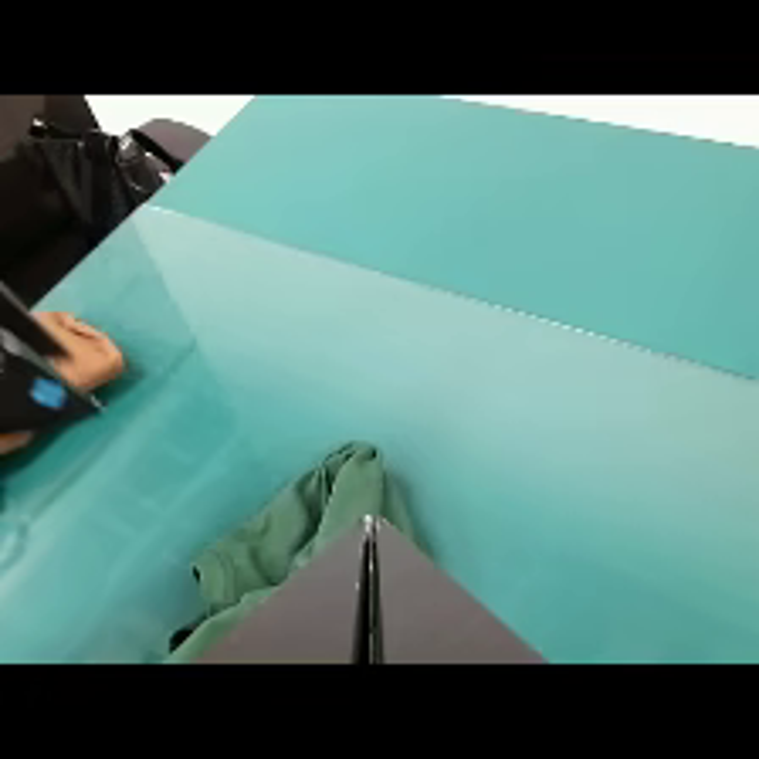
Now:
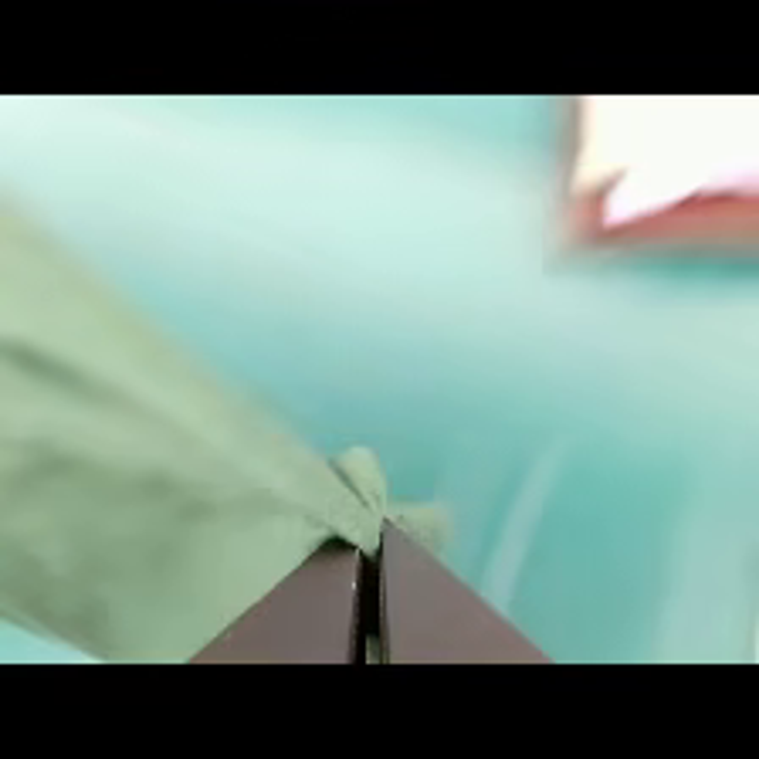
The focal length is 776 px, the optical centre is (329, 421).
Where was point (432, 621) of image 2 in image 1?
on the gripper
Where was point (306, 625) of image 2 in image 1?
on the gripper
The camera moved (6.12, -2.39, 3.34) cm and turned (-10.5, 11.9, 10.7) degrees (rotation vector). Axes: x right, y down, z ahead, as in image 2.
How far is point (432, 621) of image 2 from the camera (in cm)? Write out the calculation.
Match in image 1: it moves with the camera, so can't triangulate
Depth ≈ 11.8 cm
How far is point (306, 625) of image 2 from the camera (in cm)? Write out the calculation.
Match in image 1: it moves with the camera, so can't triangulate
Depth ≈ 11.7 cm
